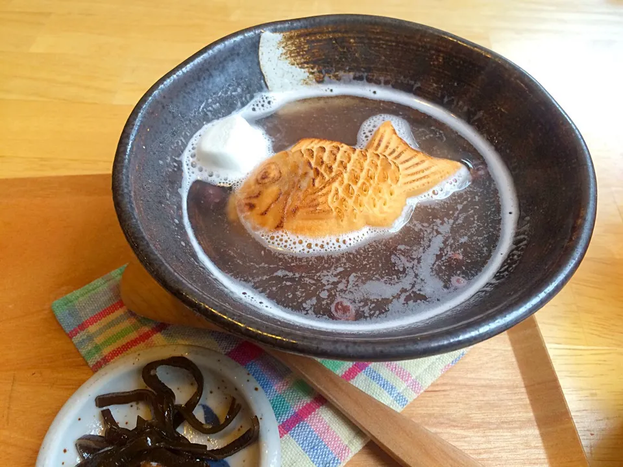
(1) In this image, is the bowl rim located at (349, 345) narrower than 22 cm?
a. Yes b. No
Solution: a
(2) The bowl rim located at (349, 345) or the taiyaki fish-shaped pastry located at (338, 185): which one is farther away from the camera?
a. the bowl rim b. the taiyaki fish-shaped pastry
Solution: b
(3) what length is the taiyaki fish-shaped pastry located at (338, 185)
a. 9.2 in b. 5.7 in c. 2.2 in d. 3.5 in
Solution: d
